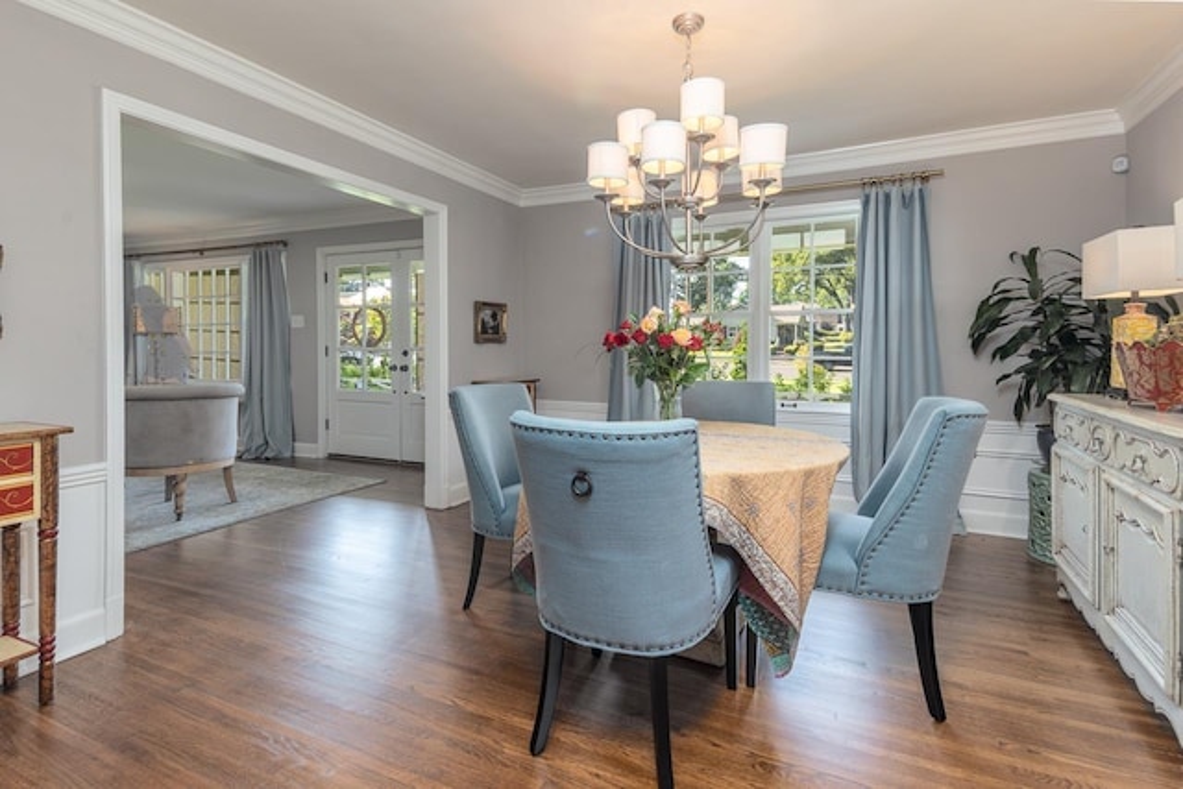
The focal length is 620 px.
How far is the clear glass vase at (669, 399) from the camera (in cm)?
244.1
